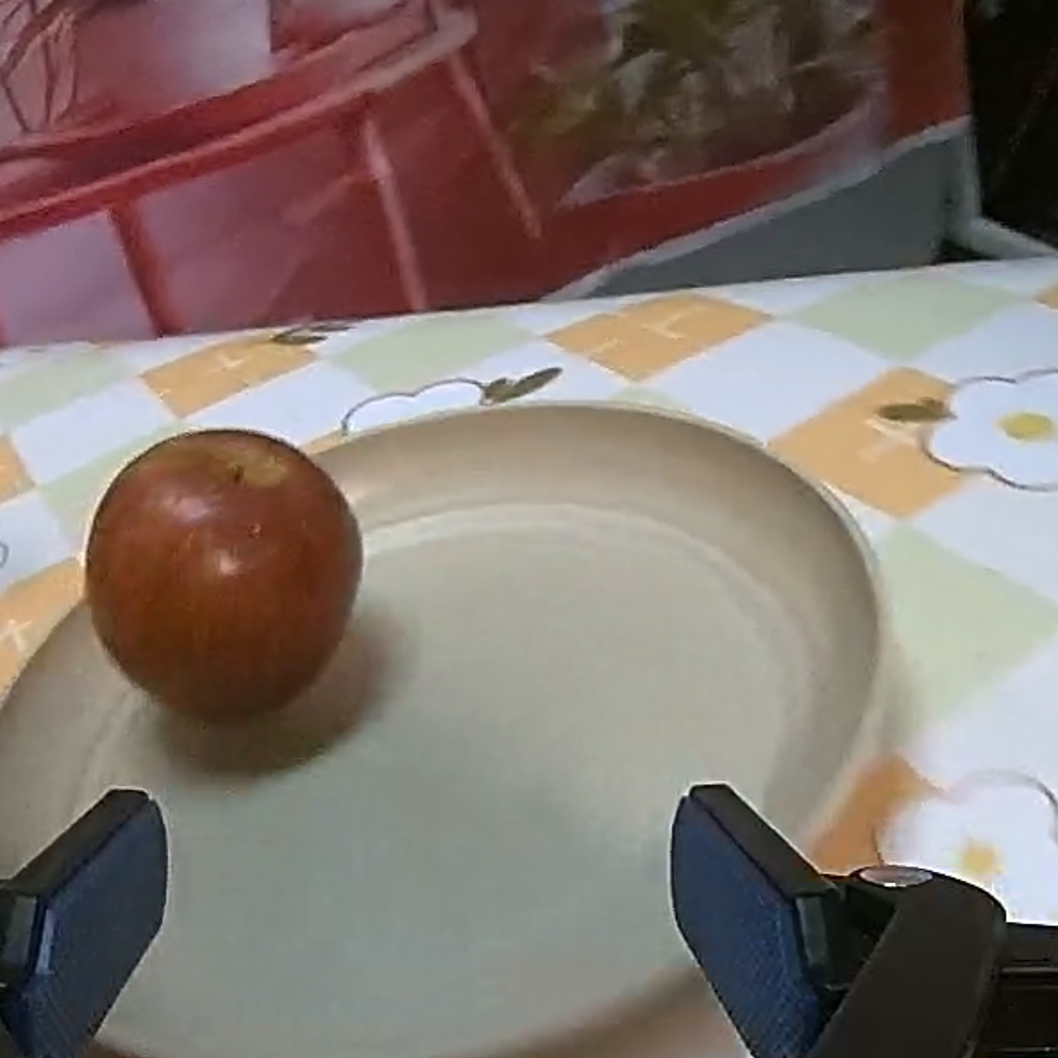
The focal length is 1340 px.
**Suppose the lens faces north horizontally: is the red apple more to the east or west of the image centre?**
west

**Before grasping, the arm should get the red apple into the image centre. Should the camera yaw right or left?**
left

